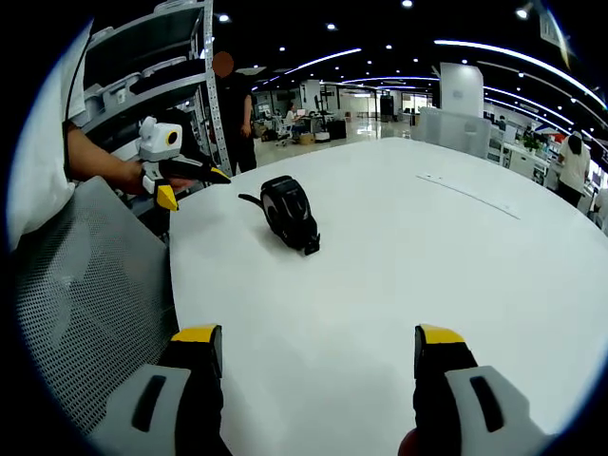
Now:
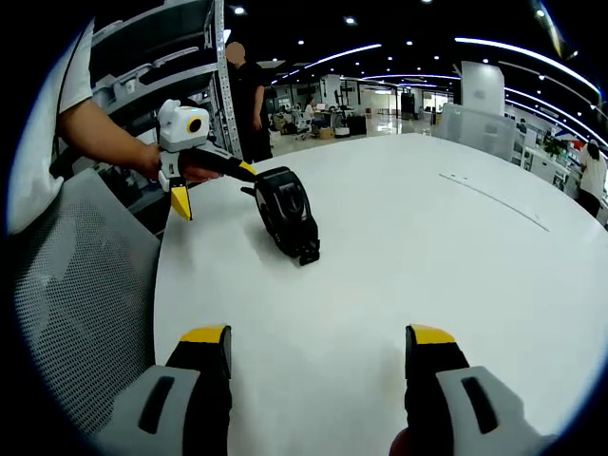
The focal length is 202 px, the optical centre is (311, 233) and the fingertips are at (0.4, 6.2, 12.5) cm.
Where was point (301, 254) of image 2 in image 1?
[305, 246]
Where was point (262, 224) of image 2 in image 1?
[266, 224]
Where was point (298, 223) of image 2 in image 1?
[301, 221]
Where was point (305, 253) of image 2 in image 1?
[308, 245]
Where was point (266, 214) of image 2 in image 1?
[273, 215]
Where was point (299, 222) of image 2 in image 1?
[302, 221]
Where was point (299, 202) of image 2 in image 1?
[303, 204]
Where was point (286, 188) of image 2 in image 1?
[292, 193]
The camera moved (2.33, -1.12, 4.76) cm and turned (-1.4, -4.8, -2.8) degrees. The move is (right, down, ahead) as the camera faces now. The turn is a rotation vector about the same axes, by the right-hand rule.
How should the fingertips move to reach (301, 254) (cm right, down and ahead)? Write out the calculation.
In image 1: (305, 246)
Lens distortion: small
With the camera's turn undone = (305, 246) rotated by (1.4, 4.8, 2.8) degrees = (321, 241)
Shift in x = 321 - 301 = 20 px
Pixels from centre = 321 - 311 = 10 px
Depth = (focal length × move right - pixels from centre × move ahead) / shift = (202 × 2.33 - 10 × 4.76) / 20 = (470.66 - 47.6) / 20 = 423.06 / 20 = 21.2 cm
Right of the camera = (x - centre x) × depth / focal length = (301 - 311) × 21.2 / 202 = -1.0 cm
Down from the camera = (y - centre y) × depth / focal length = (254 - 233) × 21.2 / 202 = 2.2 cm
Offset = (right, down, depth) - fingertips = (-1.0, 2.2, 21.2) - (0.4, 6.2, 12.5) = (-1.4, -4.0, 8.7) cm
Between the fingers? no
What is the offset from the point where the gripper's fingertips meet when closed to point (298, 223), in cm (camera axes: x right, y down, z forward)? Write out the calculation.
In image 1: (301, 221)
Lens distortion: small
With the camera's turn undone = (301, 221) rotated by (1.4, 4.8, 2.8) degrees = (319, 216)
Shift in x = 319 - 298 = 21 px
Pixels from centre = 319 - 311 = 8 px
Depth = (focal length × move right - pixels from centre × move ahead) / shift = (202 × 2.33 - 8 × 4.76) / 21 = (470.66 - 38.08) / 21 = 432.58 / 21 = 20.6 cm
Right of the camera = (x - centre x) × depth / focal length = (298 - 311) × 20.6 / 202 = -1.3 cm
Down from the camera = (y - centre y) × depth / focal length = (223 - 233) × 20.6 / 202 = -1.0 cm
Offset = (right, down, depth) - fingertips = (-1.3, -1.0, 20.6) - (0.4, 6.2, 12.5) = (-1.7, -7.2, 8.1) cm
Between the fingers? no
